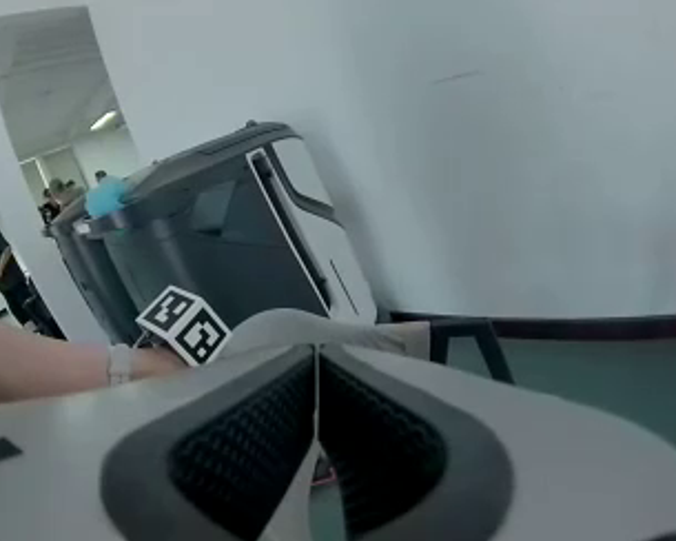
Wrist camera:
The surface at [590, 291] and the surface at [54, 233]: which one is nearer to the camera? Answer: surface at [590, 291]
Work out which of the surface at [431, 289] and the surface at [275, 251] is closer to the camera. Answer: surface at [275, 251]
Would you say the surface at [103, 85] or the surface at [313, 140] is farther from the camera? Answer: surface at [103, 85]
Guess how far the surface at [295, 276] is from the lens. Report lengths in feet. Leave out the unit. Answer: 3.1
